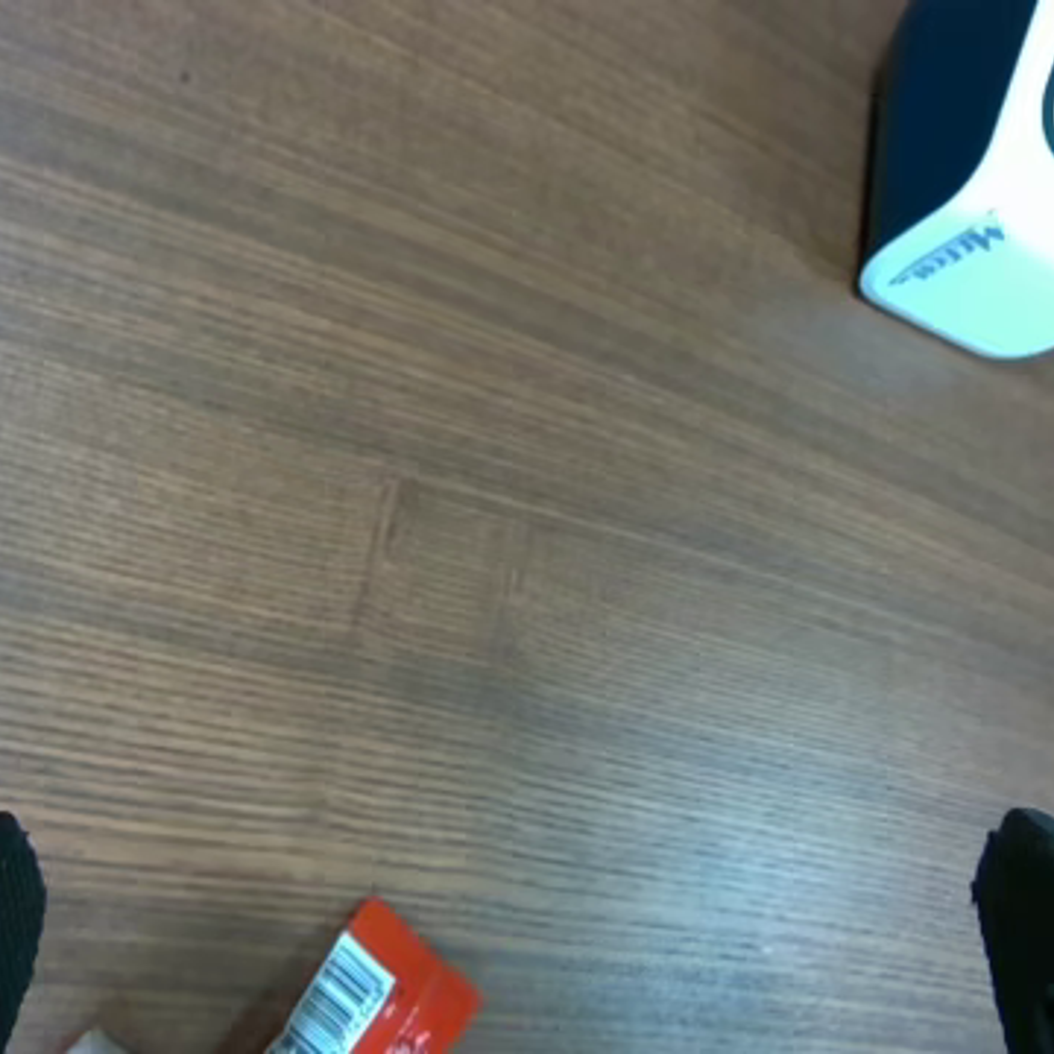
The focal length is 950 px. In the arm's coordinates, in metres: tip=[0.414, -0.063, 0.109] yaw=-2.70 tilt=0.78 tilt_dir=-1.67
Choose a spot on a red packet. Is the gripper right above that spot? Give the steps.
Red packet: at (390, 1005)
Where the gripper would land: (248, 780)
Error right in the image ≈ 0.030 m
Error up in the image ≈ -0.046 m
Image right, in the arm's axes = (cos(yaw), sin(yaw)) = (cos(-2.70), sin(-2.70)) = (-0.904, -0.427)
Image up, in the arm's axes = (-sin(yaw), cos(yaw)) = (0.427, -0.904)
Move = error right × image right + error up × image up = 0.030 × (-0.904, -0.427) + (-0.046) × (0.427, -0.904) = (-0.047, 0.029) m
New position = tip + move = (0.414, -0.063) + (-0.047, 0.029) = (0.367, -0.034) m
Length of the move = √((-0.047)² + 0.029²) = 0.055 m
Lined up (within 0.02 m)? 0.055 ≥ 0.02, so no
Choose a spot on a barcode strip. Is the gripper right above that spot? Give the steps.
Barcode strip: at (326, 1005)
Where the gripper would land: (248, 780)
Error right in the image ≈ 0.017 m
Error up in the image ≈ -0.044 m
Image right, in the arm's axes = (cos(yaw), sin(yaw)) = (cos(-2.70), sin(-2.70)) = (-0.904, -0.427)
Image up, in the arm's axes = (-sin(yaw), cos(yaw)) = (0.427, -0.904)
Move = error right × image right + error up × image up = 0.017 × (-0.904, -0.427) + (-0.044) × (0.427, -0.904) = (-0.034, 0.033) m
New position = tip + move = (0.414, -0.063) + (-0.034, 0.033) = (0.380, -0.030) m
Length of the move = √((-0.034)² + 0.033²) = 0.047 m
Lined up (within 0.02 m)? 0.047 ≥ 0.02, so no
